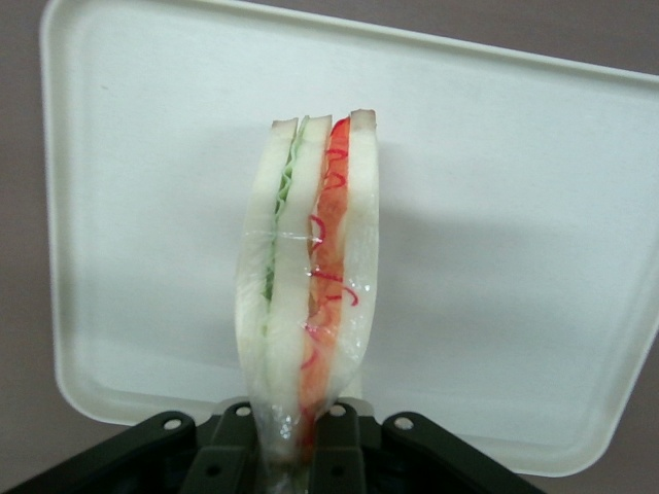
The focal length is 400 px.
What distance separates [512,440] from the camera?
288 mm

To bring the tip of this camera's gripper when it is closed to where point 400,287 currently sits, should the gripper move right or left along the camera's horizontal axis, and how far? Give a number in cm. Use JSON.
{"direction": "right", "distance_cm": 5.5}

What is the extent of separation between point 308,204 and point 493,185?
142mm

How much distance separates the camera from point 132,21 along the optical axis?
0.696 ft

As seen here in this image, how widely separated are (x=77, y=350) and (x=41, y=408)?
0.194 feet

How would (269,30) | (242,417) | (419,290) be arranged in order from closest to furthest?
1. (242,417)
2. (269,30)
3. (419,290)

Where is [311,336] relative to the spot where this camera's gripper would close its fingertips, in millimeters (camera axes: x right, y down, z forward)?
(6, -27, -42)

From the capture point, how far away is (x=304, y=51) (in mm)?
217

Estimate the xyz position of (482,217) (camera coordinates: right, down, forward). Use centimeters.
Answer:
(9.1, -2.1, 24.2)

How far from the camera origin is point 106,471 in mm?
92

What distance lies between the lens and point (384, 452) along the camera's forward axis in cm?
10.6

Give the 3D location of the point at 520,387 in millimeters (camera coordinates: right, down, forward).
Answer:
(130, 94, 275)

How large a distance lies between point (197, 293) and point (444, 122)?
18.3 centimetres

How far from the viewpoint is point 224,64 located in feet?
0.716

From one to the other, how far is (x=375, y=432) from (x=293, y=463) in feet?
0.081

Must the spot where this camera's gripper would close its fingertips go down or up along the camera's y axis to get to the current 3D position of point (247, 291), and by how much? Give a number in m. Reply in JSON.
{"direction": "up", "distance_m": 0.040}

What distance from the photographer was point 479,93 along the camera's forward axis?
223 mm

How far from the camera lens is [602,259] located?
25.0cm

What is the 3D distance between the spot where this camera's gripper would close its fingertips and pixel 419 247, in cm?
12.0

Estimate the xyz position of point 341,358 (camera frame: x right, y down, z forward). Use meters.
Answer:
(0.003, 0.033, 0.123)

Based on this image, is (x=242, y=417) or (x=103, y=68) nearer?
(x=242, y=417)

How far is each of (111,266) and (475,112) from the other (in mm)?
238

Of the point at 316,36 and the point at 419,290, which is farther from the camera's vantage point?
the point at 419,290

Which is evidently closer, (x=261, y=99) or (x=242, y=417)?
(x=242, y=417)

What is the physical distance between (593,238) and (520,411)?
12.9cm

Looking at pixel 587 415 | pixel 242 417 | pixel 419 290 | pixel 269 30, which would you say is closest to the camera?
pixel 242 417

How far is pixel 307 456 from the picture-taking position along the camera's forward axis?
0.373ft
